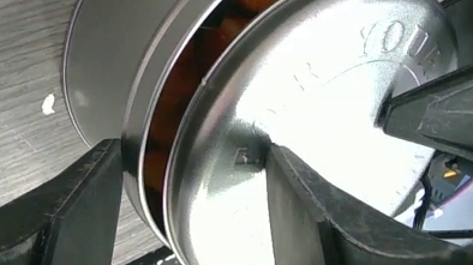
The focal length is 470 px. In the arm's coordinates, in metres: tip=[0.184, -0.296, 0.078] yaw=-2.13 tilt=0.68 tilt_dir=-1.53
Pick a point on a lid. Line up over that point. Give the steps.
Lid: at (303, 83)
Spot straight below the gripper: (191, 151)
Error right in the image: about 0.033 m
Error up in the image: about 0.022 m
Image right, in the arm's axes = (cos(yaw), sin(yaw)) = (cos(-2.13), sin(-2.13)) = (-0.531, -0.848)
Image up, in the arm's axes = (-sin(yaw), cos(yaw)) = (0.848, -0.531)
Move = error right * image right + error up * image up = 0.033 * (-0.531, -0.848) + 0.022 * (0.848, -0.531) = (0.001, -0.040) m
New position = tip + move = (0.184, -0.296) + (0.001, -0.040) = (0.185, -0.336) m
Distance to move = sqrt(0.001^2 + (-0.040)^2) = 0.040 m
Lined up before the move (within 0.02 m)? 0.040 >= 0.02, so no
